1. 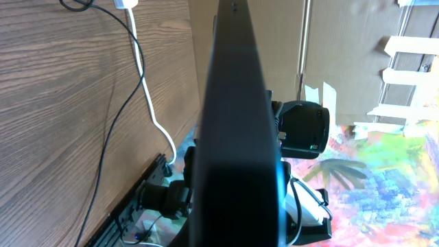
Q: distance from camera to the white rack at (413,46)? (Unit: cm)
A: About 75.8 cm
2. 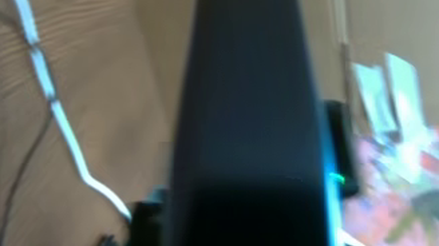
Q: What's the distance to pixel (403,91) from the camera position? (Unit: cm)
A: About 95.0 cm
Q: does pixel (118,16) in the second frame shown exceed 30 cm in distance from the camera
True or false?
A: True
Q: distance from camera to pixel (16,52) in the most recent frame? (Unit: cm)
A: About 56.0 cm
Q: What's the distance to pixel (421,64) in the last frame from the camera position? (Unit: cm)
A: About 92.0 cm
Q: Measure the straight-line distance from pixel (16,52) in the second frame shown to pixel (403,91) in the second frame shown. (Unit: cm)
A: About 77.3 cm
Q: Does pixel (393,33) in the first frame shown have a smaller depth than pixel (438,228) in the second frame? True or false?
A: True
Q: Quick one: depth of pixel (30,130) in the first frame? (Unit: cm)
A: About 33.0 cm
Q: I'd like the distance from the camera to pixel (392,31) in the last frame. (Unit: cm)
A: About 90.1 cm
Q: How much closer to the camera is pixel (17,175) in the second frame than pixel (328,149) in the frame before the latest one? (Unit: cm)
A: 46.3 cm
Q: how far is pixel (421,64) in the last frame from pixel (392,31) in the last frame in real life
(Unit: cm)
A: About 9.7 cm
